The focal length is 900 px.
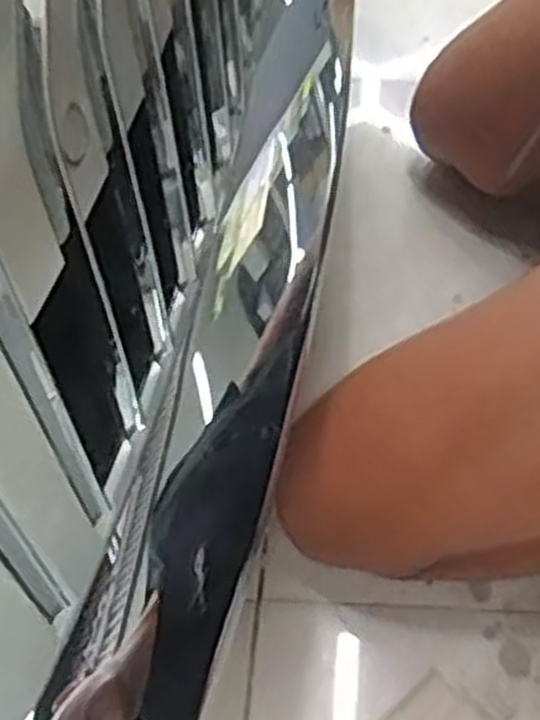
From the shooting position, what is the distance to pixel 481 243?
86.5cm

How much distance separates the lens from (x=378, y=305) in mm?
828

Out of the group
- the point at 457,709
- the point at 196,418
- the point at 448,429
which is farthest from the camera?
the point at 457,709

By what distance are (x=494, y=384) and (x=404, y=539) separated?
0.11 metres

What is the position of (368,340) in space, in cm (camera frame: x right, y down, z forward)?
(8.9, -1.7, 80.8)

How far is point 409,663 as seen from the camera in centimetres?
62.5

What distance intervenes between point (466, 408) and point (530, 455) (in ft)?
0.16

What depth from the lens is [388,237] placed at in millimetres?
867

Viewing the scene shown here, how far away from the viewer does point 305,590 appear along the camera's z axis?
67.3cm

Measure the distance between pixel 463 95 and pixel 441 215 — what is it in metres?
0.13

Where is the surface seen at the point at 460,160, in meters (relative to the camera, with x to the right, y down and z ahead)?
(0.165, -0.171, 0.787)

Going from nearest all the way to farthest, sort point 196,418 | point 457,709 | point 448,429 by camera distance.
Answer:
point 196,418 < point 448,429 < point 457,709

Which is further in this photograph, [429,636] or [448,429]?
[429,636]

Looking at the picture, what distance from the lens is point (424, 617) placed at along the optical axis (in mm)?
651

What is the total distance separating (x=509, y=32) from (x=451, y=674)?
0.52 meters

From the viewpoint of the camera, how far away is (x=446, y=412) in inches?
20.82

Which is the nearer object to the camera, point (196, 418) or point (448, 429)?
point (196, 418)

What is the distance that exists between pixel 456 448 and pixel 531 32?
1.329ft

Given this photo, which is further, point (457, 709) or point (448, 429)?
point (457, 709)

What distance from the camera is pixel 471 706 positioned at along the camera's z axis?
60.4 cm

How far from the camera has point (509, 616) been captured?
0.64 meters

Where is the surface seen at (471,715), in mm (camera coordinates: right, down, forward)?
(140, 249, 601)

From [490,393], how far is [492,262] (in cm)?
35.7
